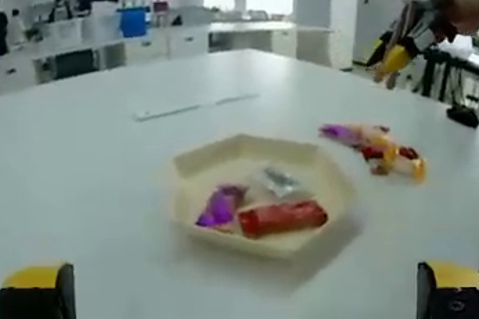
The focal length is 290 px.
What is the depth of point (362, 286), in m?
0.219
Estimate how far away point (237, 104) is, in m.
0.646
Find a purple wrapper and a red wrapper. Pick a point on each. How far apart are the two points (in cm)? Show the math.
Purple wrapper: at (215, 208), depth ≈ 28.7 cm
Red wrapper: at (274, 217), depth ≈ 27.9 cm
Gap across the image ≈ 5.9 cm
Depth gap = 28.7 - 27.9 = 0.8 cm
Straight-line distance = √(gap across the image² + depth gap²) = √(5.9² + 0.8²) = 6.0 cm
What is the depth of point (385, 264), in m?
0.239
